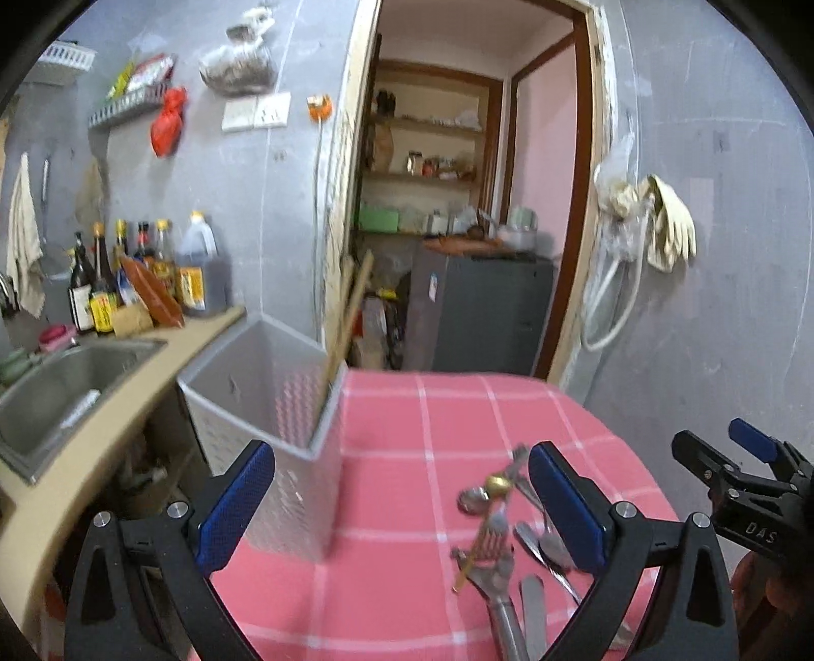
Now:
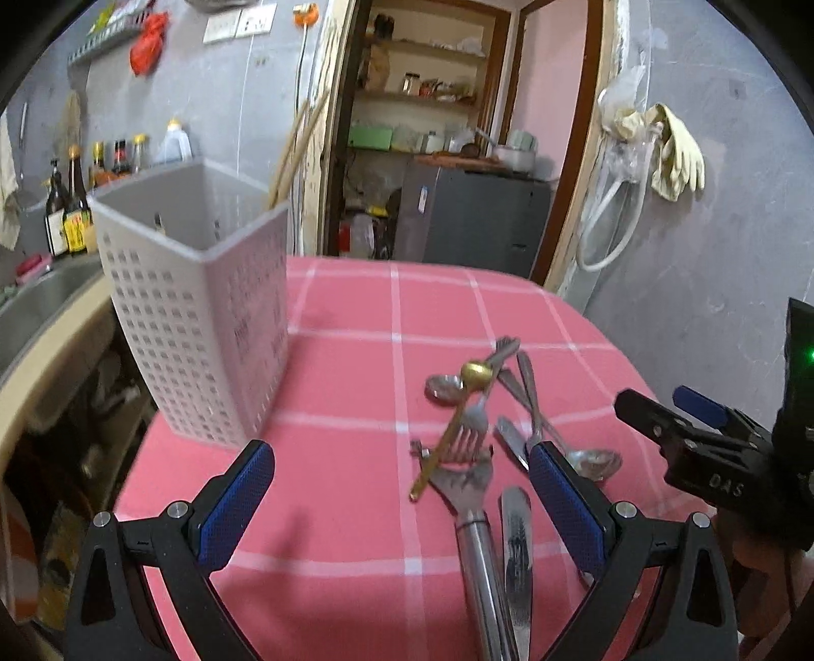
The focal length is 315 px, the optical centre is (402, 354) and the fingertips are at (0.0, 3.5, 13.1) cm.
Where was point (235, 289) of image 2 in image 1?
[323, 461]
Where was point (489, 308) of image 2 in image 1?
[505, 418]
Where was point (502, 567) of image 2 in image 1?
[524, 634]
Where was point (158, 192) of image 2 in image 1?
[230, 358]
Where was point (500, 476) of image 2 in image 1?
[520, 568]
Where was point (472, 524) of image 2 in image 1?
[500, 606]
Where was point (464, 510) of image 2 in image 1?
[494, 596]
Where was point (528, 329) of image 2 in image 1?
[540, 433]
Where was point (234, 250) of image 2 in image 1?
[326, 438]
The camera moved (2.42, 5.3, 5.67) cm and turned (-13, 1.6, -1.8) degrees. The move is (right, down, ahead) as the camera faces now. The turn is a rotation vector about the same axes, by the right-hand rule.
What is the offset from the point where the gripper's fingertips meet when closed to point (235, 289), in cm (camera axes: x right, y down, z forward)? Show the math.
Match in image 1: (323, 461)
Lens distortion: too large to triangulate
Estimated depth ≈ 13.7 cm
Right of the camera ≈ -8.2 cm
Down from the camera ≈ -3.2 cm
From the fingertips = (right, down, depth) - fingertips = (-8.2, -3.2, 13.7) - (0.0, 3.5, 13.1) = (-8.2, -6.7, 0.6) cm
Would the fingertips close on that exact spot? no
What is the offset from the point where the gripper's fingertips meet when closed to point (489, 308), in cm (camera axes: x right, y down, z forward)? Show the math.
Match in image 1: (505, 418)
Lens distortion: too large to triangulate
Estimated depth ≈ 35.9 cm
Right of the camera ≈ 10.3 cm
Down from the camera ≈ -5.3 cm
From the fingertips = (right, down, depth) - fingertips = (10.3, -5.3, 35.9) - (0.0, 3.5, 13.1) = (10.3, -8.8, 22.8) cm
Would the fingertips close on that exact spot? no
